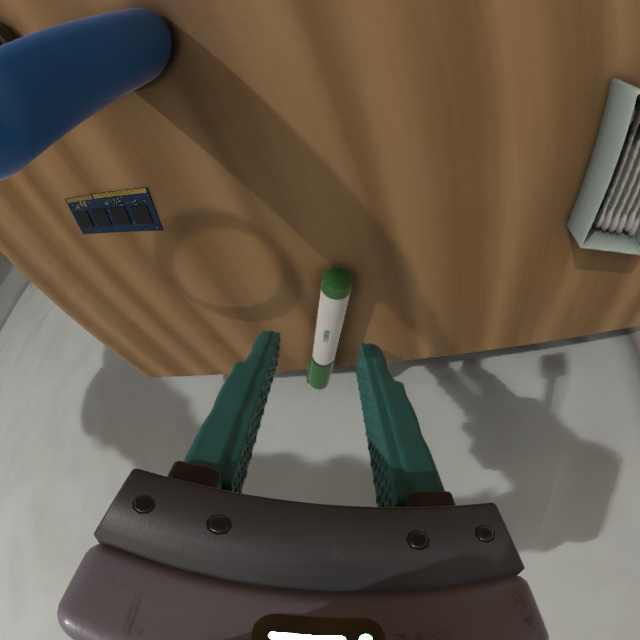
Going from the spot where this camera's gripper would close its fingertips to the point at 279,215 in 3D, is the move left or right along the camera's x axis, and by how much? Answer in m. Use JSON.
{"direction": "left", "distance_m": 0.020}

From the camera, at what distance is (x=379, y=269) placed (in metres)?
0.180

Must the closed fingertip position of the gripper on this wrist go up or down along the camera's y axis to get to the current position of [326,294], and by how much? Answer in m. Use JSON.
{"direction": "up", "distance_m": 0.031}

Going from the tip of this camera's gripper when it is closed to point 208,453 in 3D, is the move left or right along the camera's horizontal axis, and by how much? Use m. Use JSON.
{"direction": "left", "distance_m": 0.029}

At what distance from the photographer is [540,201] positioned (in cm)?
12.7

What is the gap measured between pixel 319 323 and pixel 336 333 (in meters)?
0.014

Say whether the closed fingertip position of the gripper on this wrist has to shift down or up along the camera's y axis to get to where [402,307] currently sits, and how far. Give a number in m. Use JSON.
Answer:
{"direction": "up", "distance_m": 0.025}

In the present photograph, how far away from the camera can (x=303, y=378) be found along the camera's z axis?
418mm

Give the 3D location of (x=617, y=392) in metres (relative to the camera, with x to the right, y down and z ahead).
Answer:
(0.341, 0.083, 0.251)

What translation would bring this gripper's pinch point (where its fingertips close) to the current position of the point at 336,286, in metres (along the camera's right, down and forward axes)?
(0.009, -0.035, 0.007)

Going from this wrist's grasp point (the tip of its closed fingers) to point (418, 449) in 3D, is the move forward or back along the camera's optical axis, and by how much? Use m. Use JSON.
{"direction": "back", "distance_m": 0.078}

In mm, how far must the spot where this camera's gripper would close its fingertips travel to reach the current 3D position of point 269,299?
63

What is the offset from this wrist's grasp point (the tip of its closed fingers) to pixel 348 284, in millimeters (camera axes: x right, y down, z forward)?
(16, -36, 8)

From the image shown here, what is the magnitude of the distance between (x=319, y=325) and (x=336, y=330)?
11 mm

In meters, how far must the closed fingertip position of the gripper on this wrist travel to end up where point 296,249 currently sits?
0.057

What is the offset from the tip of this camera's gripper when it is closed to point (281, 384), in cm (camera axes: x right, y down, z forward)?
(-5.1, 7.0, 25.6)

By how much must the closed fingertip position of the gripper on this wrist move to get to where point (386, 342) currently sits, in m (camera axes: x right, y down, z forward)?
(0.051, 0.000, 0.073)

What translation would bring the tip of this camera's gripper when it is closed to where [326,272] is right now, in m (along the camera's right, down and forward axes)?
(0.004, -0.043, 0.012)

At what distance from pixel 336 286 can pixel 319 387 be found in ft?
0.416

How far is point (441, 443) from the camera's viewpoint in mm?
308
